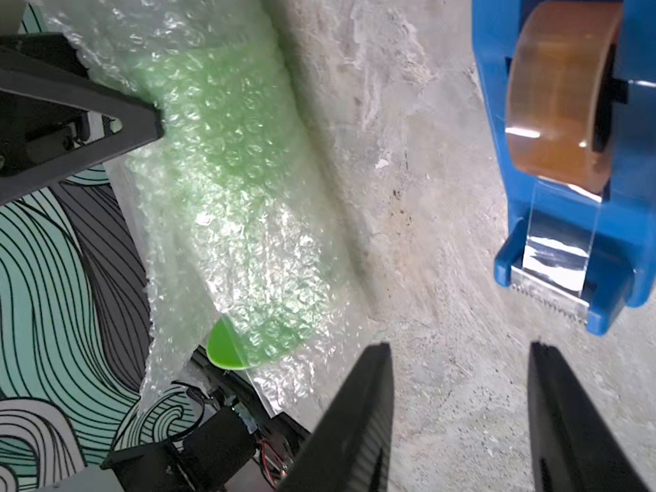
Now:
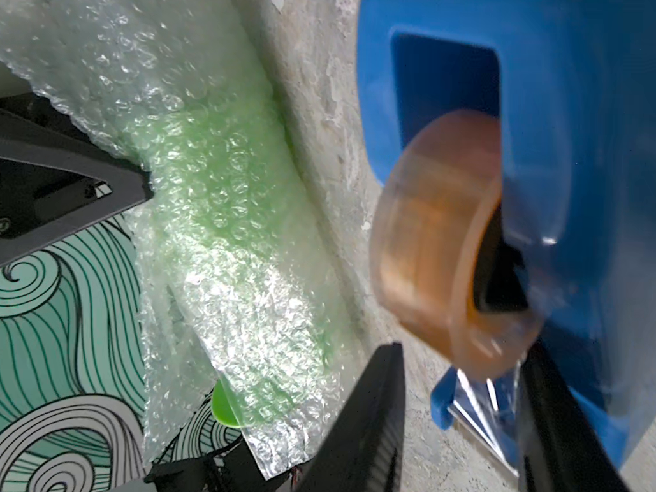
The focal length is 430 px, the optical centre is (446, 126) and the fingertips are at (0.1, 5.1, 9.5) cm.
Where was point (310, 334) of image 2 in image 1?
[317, 270]
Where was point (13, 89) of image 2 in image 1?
out of view
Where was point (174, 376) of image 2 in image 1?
[177, 319]
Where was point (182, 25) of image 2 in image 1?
out of view
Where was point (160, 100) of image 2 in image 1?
[182, 34]
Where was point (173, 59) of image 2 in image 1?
out of view
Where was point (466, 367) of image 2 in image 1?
[590, 180]
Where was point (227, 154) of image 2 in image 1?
[243, 93]
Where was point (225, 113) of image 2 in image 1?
[242, 52]
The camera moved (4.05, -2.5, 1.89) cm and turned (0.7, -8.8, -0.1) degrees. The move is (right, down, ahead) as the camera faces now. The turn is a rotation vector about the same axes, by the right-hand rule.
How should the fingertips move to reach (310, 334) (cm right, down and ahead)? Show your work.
In image 1: (317, 270)
Lens distortion: small
With the camera's turn undone = (317, 270) rotated by (-0.7, 8.8, 0.1) degrees = (386, 271)
Parallax in x = 386 - 310 = 76 px
Pixels from centre = 386 - 446 = -60 px
Depth = (focal length * move right - pixels from centre * move ahead) / parallax = (430 * 4.05 - (-60) * 1.89) / 76 = (1741.5 - (-113.4)) / 76 = 1854.9 / 76 = 24.4 cm
Right of the camera ~ -7.8 cm
Down from the camera ~ 11.0 cm
From the fingertips = (right, down, depth) - fingertips = (-7.8, 11.0, 24.4) - (0.1, 5.1, 9.5) = (-7.9, 5.9, 14.9) cm
Would the fingertips close on that exact spot? no
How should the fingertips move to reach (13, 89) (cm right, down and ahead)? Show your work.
In image 1: out of view, so can't triangulate
Estimated depth ~ 20.6 cm
Right of the camera ~ -20.9 cm
Down from the camera ~ -1.6 cm
From the fingertips = (right, down, depth) - fingertips = (-20.9, -1.6, 20.6) - (0.1, 5.1, 9.5) = (-21.0, -6.7, 11.1) cm
Would the fingertips close on that exact spot? no
